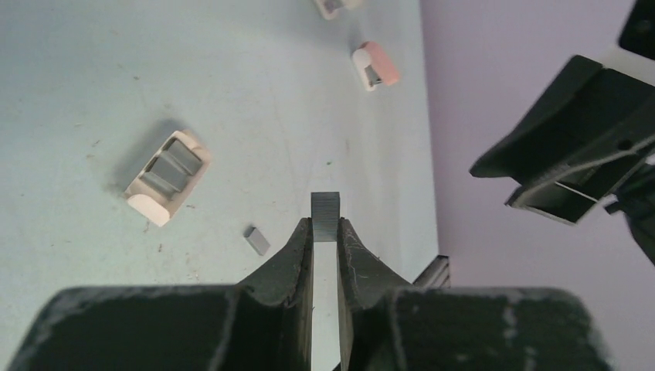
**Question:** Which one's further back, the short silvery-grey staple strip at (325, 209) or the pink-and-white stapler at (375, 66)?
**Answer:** The pink-and-white stapler.

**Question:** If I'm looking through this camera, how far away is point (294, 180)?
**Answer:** 35.2cm.

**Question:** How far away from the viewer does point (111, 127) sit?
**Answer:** 21.1cm.

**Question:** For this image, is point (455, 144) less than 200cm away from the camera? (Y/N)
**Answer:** Y.

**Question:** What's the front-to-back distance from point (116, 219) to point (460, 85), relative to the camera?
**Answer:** 46.6cm.

